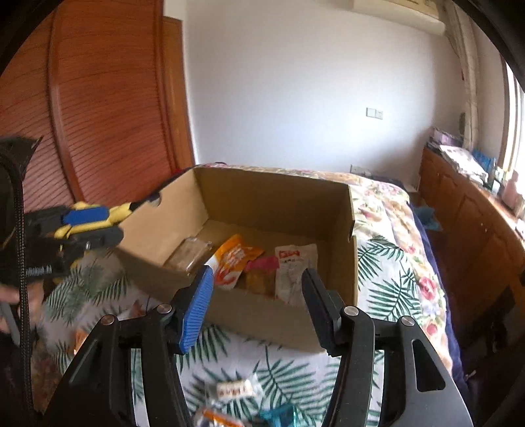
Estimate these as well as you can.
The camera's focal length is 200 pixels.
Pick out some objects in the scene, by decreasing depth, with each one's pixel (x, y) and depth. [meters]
brown cardboard box: [269, 211]; 0.389 m
clear plastic food package: [192, 252]; 0.341 m
white snack packet: [293, 260]; 0.336 m
orange snack packet: [228, 262]; 0.328 m
clear plastic food package: [260, 273]; 0.297 m

